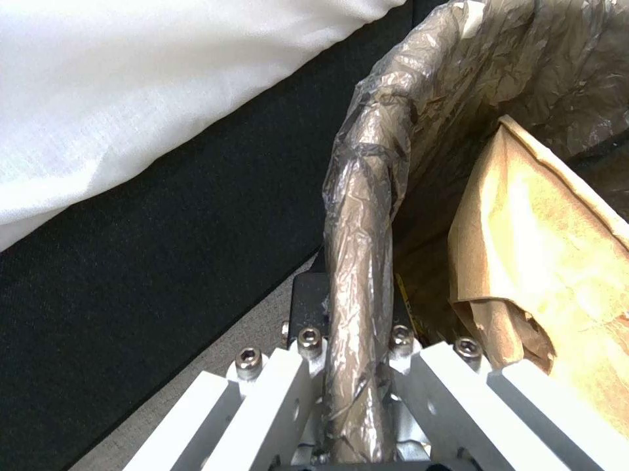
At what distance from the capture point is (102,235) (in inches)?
7.44

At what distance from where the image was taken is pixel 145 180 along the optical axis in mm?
191

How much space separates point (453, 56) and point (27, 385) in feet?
0.936

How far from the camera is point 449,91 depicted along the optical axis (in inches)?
5.98

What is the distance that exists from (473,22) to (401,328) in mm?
108

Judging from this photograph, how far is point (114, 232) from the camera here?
0.192 meters

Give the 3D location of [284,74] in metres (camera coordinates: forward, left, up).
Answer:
(0.219, 0.020, 0.085)

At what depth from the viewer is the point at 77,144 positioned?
0.152m

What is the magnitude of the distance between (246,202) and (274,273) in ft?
0.238

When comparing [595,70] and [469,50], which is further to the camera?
[595,70]

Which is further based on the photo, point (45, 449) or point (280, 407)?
point (45, 449)

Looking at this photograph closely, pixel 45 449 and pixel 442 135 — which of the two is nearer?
pixel 442 135

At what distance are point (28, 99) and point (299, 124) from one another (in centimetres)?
16.1

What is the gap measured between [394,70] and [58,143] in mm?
153

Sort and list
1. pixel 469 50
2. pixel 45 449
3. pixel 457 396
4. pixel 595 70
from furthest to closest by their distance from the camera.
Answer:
pixel 45 449 > pixel 595 70 > pixel 469 50 > pixel 457 396

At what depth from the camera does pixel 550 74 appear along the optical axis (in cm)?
17.9

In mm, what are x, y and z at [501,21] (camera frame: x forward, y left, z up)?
(145, -87, 75)

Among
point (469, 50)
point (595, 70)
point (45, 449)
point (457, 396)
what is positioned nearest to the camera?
point (457, 396)

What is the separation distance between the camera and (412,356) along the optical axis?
92mm

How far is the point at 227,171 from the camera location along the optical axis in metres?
0.225

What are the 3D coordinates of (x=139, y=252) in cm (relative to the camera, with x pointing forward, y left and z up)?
(20.7, 11.4, -0.7)

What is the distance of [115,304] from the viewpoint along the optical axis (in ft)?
0.696

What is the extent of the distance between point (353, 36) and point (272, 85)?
78mm
